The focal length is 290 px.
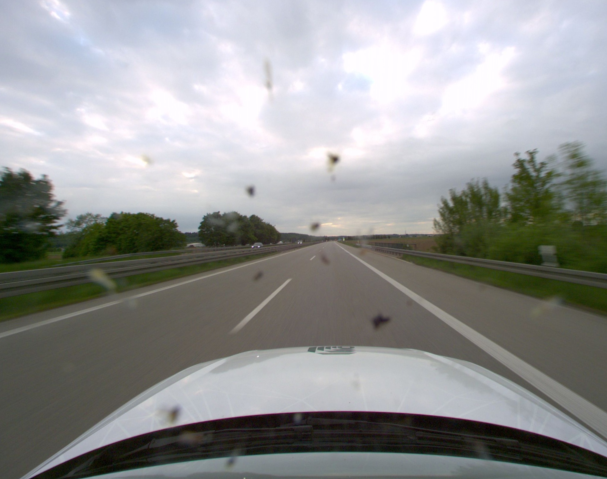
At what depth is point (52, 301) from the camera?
25.4 ft

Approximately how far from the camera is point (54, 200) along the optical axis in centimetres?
3227

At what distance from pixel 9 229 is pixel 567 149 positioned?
4027 cm

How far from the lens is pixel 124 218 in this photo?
62.0 m

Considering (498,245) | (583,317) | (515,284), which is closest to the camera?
(583,317)

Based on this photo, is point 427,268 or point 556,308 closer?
point 556,308

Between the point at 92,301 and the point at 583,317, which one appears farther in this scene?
the point at 92,301

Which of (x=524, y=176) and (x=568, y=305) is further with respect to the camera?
(x=524, y=176)

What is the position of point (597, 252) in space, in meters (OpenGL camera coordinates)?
(9.66, -0.43, -8.59)

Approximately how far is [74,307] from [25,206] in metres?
29.6

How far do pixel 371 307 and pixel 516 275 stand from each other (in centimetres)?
532

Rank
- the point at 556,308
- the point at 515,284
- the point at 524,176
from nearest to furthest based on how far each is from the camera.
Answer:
the point at 556,308 → the point at 515,284 → the point at 524,176

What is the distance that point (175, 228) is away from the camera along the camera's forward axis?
55622mm

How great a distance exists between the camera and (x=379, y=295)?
768cm

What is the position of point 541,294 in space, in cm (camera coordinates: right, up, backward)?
(607, -138, -680)

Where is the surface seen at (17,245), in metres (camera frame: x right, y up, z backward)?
(-26.19, -0.57, -28.85)

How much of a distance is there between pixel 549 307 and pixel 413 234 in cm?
2113

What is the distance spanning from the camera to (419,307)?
623 centimetres

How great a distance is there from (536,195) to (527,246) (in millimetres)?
12802

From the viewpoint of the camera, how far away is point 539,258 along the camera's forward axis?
1214cm

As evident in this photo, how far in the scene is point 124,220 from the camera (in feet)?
208

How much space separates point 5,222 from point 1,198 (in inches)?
83.8

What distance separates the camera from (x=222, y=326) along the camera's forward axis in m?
5.37
